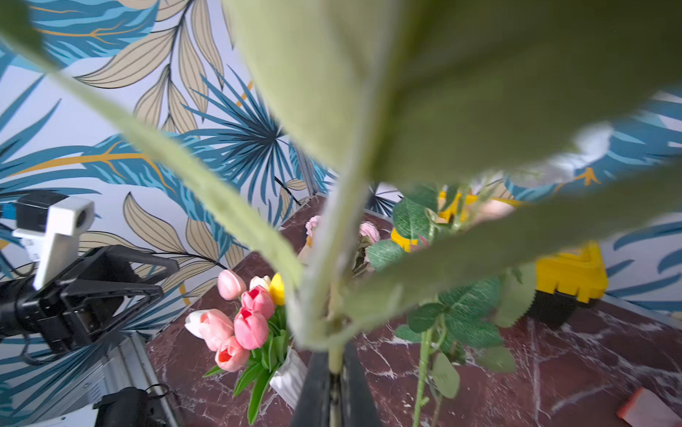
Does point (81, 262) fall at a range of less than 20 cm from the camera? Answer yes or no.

No

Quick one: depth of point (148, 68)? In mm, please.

About 553 mm.

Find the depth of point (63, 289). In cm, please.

I'd say 24.3 cm.

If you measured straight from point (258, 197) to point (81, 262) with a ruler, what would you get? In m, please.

~0.626 m

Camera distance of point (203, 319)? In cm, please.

Roughly 30.0 cm.

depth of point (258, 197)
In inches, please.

It's about 35.1 in away.

